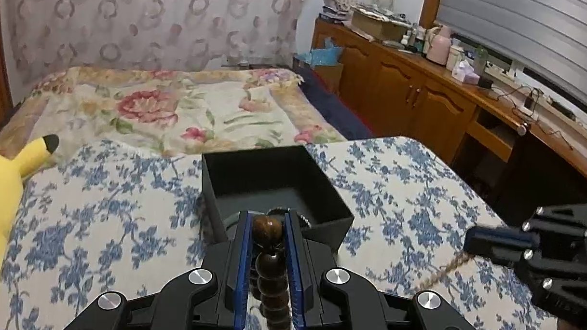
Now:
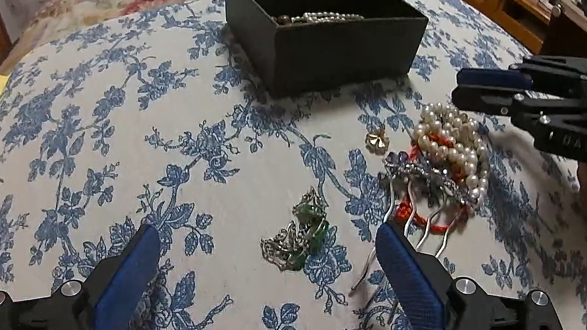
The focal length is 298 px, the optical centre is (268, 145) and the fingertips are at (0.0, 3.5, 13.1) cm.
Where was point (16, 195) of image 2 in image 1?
[41, 309]
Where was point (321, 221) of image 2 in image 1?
out of view
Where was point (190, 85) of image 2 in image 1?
[169, 253]
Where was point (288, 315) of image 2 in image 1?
out of view
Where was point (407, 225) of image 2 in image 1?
out of view
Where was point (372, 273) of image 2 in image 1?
out of view
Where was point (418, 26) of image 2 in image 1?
[344, 225]
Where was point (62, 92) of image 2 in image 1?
[72, 232]
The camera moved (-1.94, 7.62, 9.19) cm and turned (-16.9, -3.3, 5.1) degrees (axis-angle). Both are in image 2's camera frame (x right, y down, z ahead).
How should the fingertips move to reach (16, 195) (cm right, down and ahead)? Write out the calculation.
In image 1: (41, 309)
Lens distortion: too large to triangulate
Depth ≈ 14.3 cm
Right of the camera ≈ -16.9 cm
Down from the camera ≈ 3.3 cm
From the fingertips = (right, down, depth) - fingertips = (-16.9, 3.3, 14.3) - (0.0, 3.5, 13.1) = (-16.9, -0.2, 1.2) cm
Would the fingertips close on that exact spot? no
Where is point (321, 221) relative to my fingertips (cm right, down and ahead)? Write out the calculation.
In image 1: out of view, so can't triangulate
Depth ≈ 13.9 cm
Right of the camera ≈ 2.5 cm
Down from the camera ≈ 3.7 cm
From the fingertips = (right, down, depth) - fingertips = (2.5, 3.7, 13.9) - (0.0, 3.5, 13.1) = (2.5, 0.2, 0.8) cm
Would the fingertips close on that exact spot? maybe
